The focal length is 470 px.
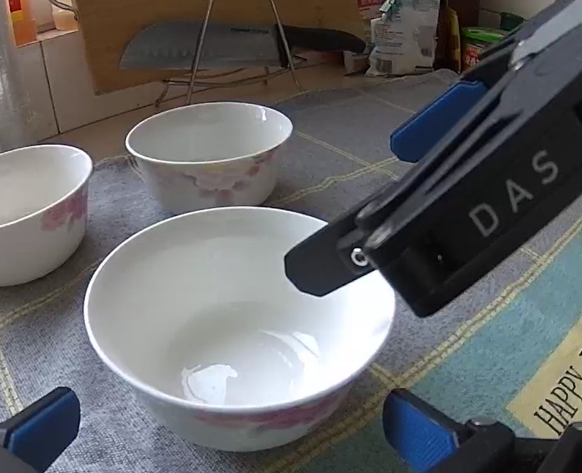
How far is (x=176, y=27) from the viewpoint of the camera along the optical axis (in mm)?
405

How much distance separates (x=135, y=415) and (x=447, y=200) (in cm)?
15.5

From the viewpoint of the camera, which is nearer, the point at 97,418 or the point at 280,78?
the point at 97,418

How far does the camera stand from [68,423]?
110 mm

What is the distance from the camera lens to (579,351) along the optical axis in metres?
0.211

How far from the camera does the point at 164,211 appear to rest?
0.312m

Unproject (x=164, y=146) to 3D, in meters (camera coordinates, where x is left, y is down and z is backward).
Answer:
(0.089, -0.065, -0.321)

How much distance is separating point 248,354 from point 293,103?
363mm

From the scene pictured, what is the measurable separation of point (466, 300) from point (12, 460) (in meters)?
0.228

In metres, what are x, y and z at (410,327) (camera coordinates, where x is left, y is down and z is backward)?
(-0.060, 0.044, -0.225)

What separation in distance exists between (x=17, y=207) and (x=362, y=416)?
10.04 inches

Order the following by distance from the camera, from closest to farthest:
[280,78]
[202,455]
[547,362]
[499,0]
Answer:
[202,455]
[547,362]
[280,78]
[499,0]

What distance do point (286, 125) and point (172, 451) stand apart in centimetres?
21.5

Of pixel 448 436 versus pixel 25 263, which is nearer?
pixel 448 436

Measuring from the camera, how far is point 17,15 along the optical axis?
0.375 metres

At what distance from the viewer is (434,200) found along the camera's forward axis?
8.2 centimetres

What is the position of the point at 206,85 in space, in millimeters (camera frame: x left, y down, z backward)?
(90, -169, -498)

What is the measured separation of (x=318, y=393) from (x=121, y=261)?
0.318 feet

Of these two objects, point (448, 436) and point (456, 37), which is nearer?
point (448, 436)

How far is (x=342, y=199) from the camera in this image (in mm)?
327

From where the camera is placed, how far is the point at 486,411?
0.600ft

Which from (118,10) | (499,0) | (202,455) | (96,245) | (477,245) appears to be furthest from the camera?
(499,0)

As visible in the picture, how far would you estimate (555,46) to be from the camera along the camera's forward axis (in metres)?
0.098
